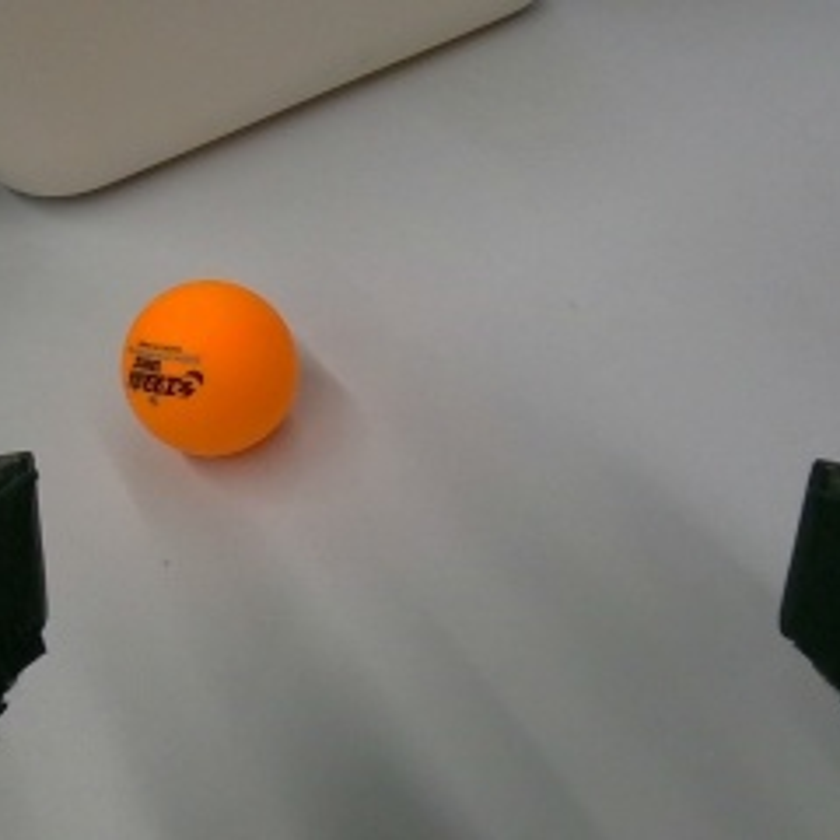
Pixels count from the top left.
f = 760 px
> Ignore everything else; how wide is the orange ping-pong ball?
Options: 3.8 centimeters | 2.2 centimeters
3.8 centimeters
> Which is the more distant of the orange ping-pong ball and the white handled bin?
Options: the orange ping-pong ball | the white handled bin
the white handled bin
